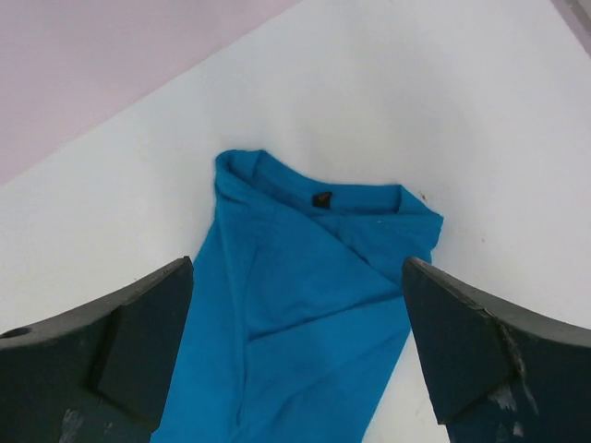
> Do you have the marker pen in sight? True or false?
false
> What's the camera's distance to pixel 380,274?
about 32.9 centimeters
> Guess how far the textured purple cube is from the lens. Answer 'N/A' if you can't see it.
N/A
> From where this photo was taken, how far away is pixel 376,174?
about 35.3 centimeters
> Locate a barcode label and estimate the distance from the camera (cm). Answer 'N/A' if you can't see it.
N/A
